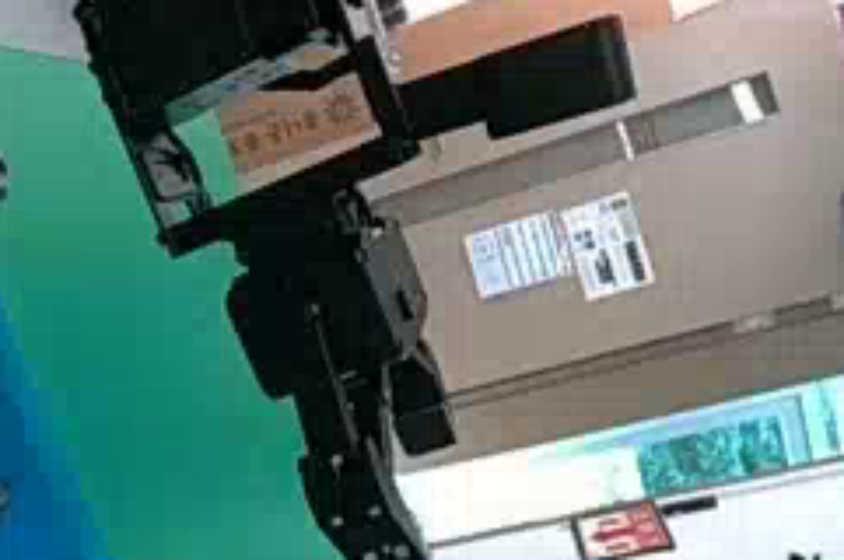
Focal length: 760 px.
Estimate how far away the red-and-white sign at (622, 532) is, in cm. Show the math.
Actual size ≈ 16.2 cm
Endpoints: (580, 541), (662, 524)
Size in the image = sqrt((662 - 580)^2 + (541 - 524)^2) = 84 px
Depth = focal length * actual size / size in the image = 760 * 16.2 / 84 = 146.6 cm
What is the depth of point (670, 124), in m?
2.666
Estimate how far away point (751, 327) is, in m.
2.368
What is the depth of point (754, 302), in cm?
230.6
